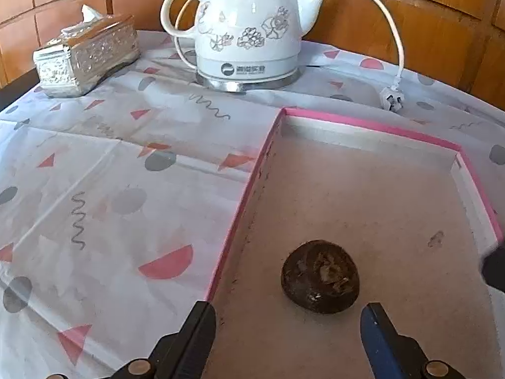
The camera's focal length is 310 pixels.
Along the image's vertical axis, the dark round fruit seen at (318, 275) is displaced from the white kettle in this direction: down.
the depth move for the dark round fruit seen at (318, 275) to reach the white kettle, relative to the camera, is farther
